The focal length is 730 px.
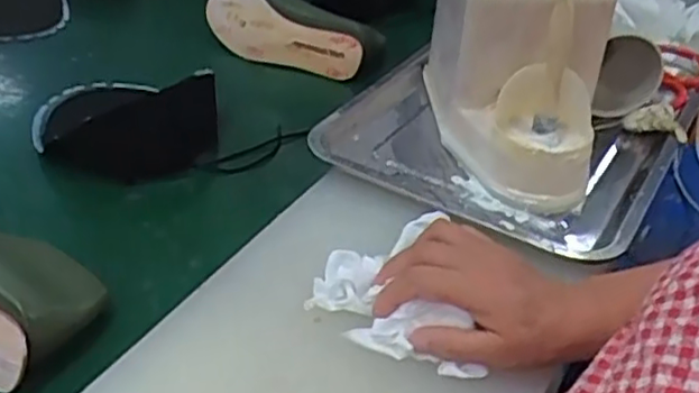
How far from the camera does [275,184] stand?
0.752 metres

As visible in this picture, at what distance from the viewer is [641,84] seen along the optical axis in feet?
2.456

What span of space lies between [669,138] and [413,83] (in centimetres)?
25.9

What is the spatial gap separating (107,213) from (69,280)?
0.147 m

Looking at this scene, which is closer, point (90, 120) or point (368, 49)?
point (90, 120)

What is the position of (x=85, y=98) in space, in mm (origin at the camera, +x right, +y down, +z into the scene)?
(-305, -113, 834)

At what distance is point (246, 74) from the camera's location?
94.3 cm

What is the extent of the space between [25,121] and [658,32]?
0.761 meters

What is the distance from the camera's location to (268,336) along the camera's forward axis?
0.518 m

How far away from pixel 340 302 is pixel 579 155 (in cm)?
23.9

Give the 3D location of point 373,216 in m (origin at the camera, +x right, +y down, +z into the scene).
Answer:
(0.019, 0.016, 0.602)

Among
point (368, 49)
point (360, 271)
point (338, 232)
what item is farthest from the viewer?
point (368, 49)

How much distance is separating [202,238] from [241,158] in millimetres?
106

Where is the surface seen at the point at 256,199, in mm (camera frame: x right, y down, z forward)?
(-94, 3, 736)

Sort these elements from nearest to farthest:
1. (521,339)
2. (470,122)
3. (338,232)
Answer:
(521,339) → (338,232) → (470,122)

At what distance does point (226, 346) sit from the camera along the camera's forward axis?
508 mm

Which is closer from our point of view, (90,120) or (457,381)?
(457,381)

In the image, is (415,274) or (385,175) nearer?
(415,274)

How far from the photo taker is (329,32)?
897 mm

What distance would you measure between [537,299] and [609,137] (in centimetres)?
32.6

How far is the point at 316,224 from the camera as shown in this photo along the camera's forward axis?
1.995 feet

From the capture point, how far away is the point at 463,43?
0.650 m

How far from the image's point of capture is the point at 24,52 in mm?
963
